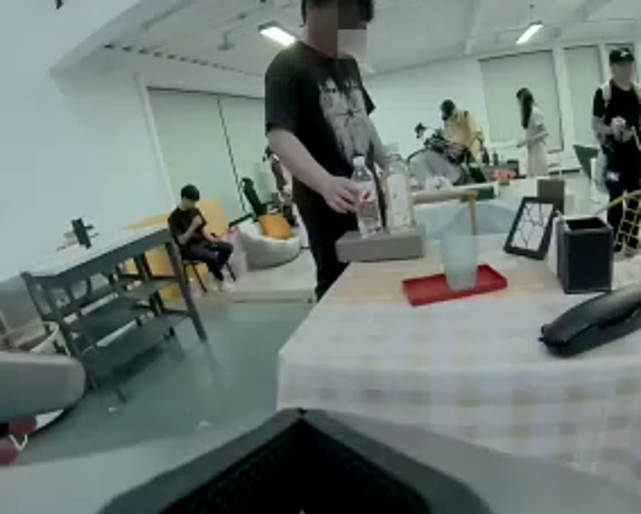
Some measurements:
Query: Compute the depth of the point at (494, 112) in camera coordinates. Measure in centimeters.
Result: roughly 481 centimeters
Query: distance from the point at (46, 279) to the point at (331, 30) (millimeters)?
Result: roughly 1638 millimeters
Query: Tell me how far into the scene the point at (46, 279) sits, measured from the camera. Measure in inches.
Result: roughly 54 inches
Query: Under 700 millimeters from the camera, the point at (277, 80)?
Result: no
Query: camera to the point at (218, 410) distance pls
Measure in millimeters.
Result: roughly 1570 millimeters
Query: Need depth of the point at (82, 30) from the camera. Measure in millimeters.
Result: roughly 2030 millimeters
